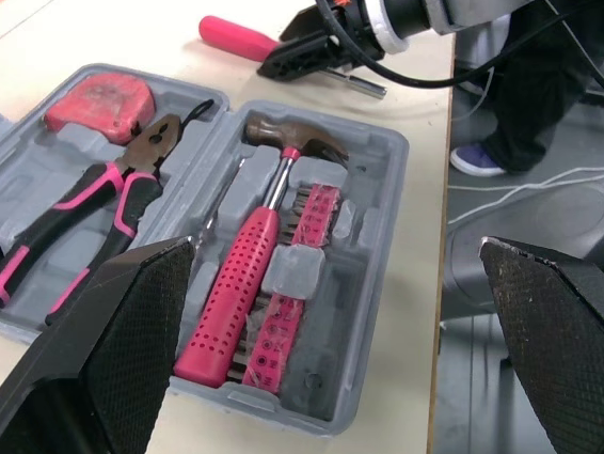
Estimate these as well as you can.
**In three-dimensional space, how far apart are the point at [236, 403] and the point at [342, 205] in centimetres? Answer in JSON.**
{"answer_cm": 12.6}

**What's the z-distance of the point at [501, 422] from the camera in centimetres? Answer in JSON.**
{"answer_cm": 90.4}

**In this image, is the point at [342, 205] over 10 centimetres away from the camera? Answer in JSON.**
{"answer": true}

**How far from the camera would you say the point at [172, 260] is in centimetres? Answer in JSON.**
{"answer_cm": 8.7}

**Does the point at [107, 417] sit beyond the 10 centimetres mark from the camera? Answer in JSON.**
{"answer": false}

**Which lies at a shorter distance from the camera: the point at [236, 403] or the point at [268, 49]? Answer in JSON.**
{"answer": "point at [236, 403]"}

